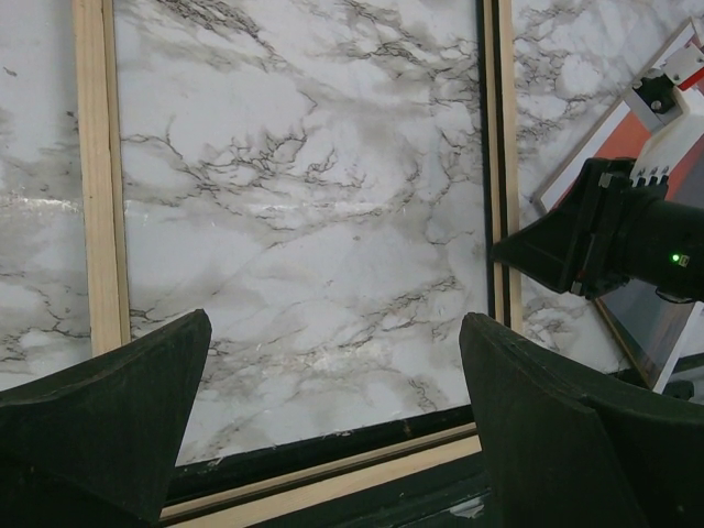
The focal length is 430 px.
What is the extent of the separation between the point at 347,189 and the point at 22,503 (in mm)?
289

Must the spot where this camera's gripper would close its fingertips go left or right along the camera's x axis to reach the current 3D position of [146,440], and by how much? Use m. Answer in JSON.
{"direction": "left", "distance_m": 0.044}

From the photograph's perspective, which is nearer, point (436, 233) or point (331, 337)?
point (331, 337)

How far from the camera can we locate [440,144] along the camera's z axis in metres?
0.377

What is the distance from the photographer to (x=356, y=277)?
33.9cm

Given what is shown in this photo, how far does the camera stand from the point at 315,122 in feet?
1.055

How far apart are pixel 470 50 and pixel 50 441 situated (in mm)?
426

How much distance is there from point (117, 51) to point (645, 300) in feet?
1.886

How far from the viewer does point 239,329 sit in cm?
29.6

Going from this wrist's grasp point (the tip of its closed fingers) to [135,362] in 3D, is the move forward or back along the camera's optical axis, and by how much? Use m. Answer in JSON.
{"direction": "back", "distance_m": 0.051}

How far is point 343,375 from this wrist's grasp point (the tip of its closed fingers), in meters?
0.195

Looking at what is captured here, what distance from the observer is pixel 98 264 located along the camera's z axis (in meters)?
0.249

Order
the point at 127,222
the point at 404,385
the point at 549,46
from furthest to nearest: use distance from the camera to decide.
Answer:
the point at 549,46 → the point at 404,385 → the point at 127,222

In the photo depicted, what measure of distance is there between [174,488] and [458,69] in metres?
0.401

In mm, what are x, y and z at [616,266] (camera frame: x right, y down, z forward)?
(183, -2, 298)

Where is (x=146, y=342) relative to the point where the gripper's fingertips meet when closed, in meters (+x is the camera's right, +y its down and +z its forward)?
(-0.047, 0.000, -0.039)

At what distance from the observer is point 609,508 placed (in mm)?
68

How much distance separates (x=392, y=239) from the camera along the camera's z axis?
1.161 ft

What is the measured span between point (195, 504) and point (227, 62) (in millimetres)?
295

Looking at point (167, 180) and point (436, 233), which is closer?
point (167, 180)

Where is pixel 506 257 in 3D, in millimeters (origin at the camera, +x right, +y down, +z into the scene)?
(132, -10, 374)

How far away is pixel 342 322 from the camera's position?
1.093ft

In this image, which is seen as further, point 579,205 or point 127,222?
point 579,205

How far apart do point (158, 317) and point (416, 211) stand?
0.704 ft

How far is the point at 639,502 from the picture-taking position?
0.061 meters

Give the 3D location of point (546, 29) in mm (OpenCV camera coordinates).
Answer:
(198, -249, 442)

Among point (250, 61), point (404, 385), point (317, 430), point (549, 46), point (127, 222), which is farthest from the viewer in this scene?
point (549, 46)
